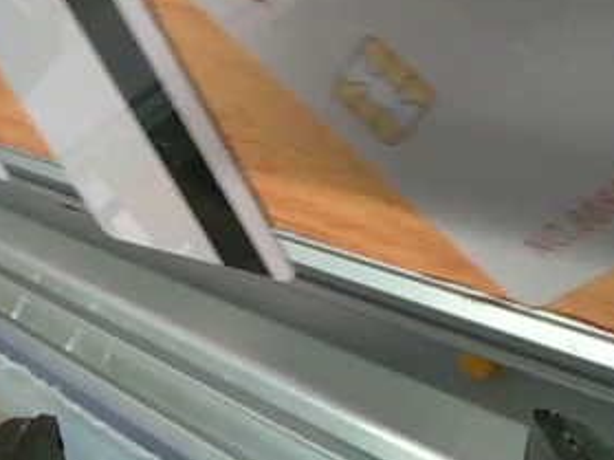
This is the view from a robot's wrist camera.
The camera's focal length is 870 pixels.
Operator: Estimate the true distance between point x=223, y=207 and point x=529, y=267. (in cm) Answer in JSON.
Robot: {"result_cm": 5.0}
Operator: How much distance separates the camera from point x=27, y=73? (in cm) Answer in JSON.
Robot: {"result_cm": 13.8}
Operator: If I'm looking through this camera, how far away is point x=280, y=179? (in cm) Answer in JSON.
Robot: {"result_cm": 10.9}
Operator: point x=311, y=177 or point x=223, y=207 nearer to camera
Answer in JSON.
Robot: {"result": "point x=311, y=177"}
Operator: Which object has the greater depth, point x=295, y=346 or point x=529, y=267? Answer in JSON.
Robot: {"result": "point x=295, y=346"}
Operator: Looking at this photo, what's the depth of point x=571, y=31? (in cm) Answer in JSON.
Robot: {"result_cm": 6.6}
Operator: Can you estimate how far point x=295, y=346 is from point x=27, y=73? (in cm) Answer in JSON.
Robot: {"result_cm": 6.4}
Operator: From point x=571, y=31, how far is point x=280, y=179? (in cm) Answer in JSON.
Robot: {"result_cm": 5.0}
